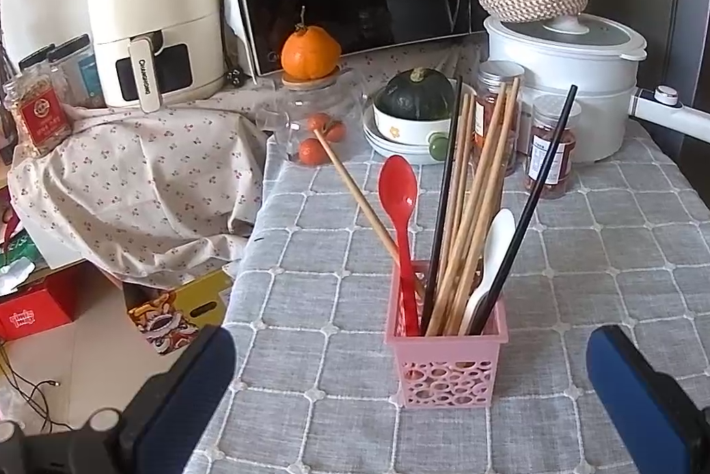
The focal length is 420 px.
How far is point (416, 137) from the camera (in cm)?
53.8
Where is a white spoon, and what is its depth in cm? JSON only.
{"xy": [493, 253], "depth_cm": 27.0}
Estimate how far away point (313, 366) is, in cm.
34.3
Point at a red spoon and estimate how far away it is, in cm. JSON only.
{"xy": [402, 219], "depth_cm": 29.0}
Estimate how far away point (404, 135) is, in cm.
54.1
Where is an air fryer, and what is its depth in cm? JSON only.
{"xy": [155, 20], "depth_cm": 50.8}
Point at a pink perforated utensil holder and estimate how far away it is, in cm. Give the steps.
Position in the image: (449, 362)
Edges: (390, 350), (499, 357)
Span in the image = sqrt((499 - 390)**2 + (357 - 350)**2) = 109 px
Physical span ~ 7.1 cm
Depth = focal length * physical span / span in the image = 420 * 7.1 / 109 = 27.4 cm
